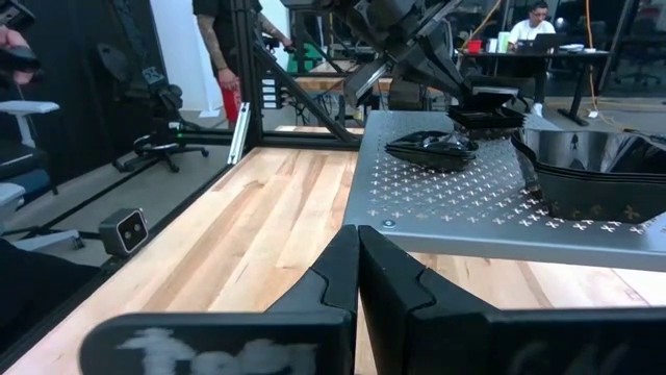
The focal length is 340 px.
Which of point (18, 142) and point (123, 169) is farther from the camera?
point (123, 169)

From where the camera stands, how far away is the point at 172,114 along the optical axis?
2.775ft

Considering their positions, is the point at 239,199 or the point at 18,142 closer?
the point at 239,199

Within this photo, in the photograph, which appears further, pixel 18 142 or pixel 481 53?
pixel 481 53

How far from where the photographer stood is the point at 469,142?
0.930 ft

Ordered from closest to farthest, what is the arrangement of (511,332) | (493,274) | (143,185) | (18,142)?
(511,332) → (493,274) → (18,142) → (143,185)

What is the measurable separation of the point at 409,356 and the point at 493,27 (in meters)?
4.273

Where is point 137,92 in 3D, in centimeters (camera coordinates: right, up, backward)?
(-149.7, 72.6, -257.8)

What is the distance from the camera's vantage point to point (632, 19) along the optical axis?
12.168 ft

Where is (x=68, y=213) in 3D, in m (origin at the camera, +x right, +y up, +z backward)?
(-1.637, -0.161, -2.071)

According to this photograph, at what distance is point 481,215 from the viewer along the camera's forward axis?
21.6 centimetres

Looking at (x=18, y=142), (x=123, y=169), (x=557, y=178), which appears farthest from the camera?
(x=123, y=169)

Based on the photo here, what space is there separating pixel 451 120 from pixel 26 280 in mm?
907

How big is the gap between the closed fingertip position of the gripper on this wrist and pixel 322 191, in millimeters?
485

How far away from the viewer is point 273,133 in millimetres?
819

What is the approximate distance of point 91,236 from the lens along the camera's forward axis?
6.003 ft

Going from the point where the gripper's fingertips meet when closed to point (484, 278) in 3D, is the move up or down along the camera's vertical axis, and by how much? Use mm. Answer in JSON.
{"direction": "down", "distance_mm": 85}

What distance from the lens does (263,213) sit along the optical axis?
20.83 inches

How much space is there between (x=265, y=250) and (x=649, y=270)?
368 mm

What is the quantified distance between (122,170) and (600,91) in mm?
5129

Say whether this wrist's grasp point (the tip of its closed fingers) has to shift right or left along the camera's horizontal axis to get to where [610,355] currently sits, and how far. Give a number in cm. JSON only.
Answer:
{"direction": "right", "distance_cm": 1.9}

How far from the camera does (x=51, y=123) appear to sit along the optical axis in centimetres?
222.3

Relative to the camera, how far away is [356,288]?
0.069 m

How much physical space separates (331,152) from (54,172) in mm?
2441

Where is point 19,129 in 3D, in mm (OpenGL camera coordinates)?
(-1448, 264, -1548)

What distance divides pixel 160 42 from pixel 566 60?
4175 millimetres

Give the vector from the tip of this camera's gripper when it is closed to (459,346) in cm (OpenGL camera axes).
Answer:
(0.6, -0.3, 6.4)
